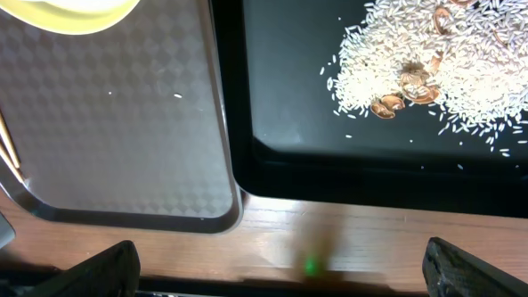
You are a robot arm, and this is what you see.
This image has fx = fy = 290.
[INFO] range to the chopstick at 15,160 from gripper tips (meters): 0.389
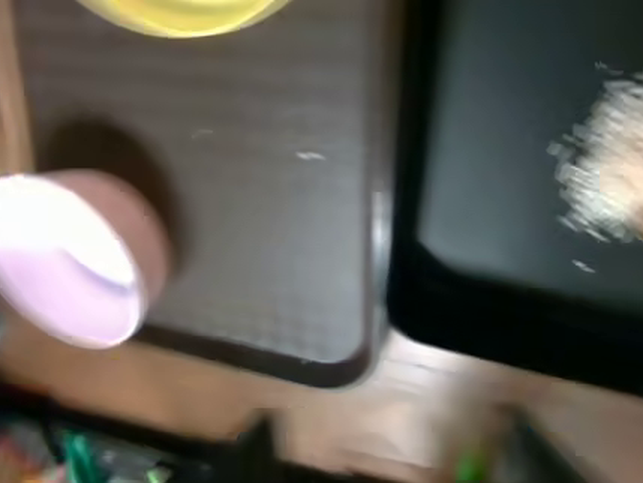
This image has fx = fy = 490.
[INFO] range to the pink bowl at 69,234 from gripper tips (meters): 0.336
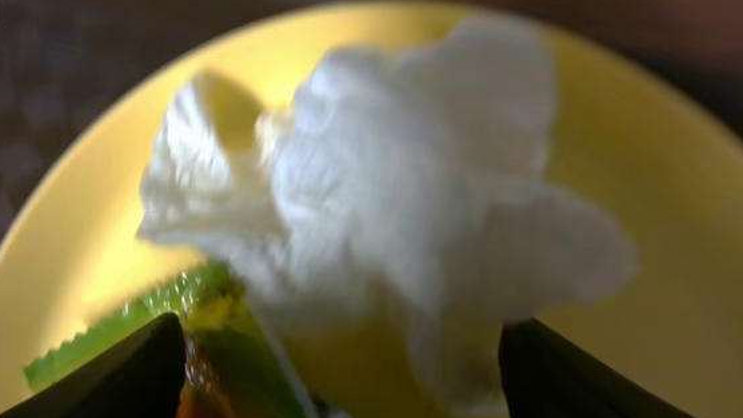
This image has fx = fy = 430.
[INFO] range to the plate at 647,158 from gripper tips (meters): 0.085
